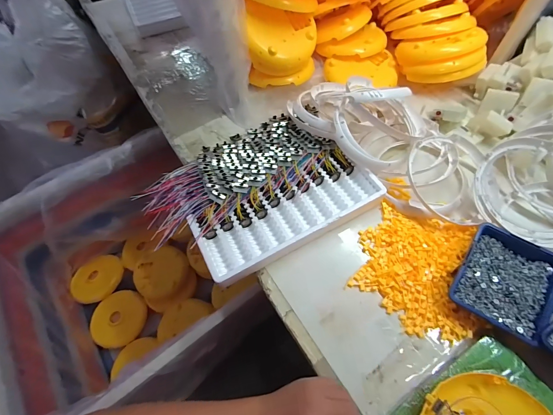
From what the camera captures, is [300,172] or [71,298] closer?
[300,172]

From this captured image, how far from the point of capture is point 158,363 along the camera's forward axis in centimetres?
57.2

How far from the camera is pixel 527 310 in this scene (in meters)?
0.40

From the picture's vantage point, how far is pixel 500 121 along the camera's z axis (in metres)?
0.55

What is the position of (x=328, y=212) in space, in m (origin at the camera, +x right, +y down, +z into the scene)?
(0.095, 0.010, 0.517)

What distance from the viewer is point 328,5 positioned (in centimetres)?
69.1

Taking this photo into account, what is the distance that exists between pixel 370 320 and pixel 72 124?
1.17 m

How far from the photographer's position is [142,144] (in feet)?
2.87

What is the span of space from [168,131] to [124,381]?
538mm

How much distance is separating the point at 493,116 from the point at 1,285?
1199 millimetres

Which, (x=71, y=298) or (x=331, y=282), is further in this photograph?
(x=71, y=298)

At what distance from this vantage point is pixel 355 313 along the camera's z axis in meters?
0.45

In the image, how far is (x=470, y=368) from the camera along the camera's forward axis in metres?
0.39

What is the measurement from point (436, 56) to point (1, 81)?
125.9 cm

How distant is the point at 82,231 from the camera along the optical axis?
2.879ft

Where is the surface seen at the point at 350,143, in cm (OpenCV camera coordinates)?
(13.7, -11.9, 52.1)

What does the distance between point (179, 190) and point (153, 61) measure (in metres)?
0.52

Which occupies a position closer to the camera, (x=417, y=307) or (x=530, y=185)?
(x=417, y=307)

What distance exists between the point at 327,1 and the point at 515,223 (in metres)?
0.64

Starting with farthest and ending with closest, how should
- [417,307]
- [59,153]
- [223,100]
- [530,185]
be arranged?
[59,153] > [223,100] > [530,185] > [417,307]

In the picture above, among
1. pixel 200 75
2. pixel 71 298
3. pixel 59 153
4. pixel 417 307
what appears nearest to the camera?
pixel 417 307

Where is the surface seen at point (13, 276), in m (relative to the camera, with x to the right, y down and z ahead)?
(-0.724, 0.191, 0.777)

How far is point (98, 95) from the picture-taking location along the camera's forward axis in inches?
40.10
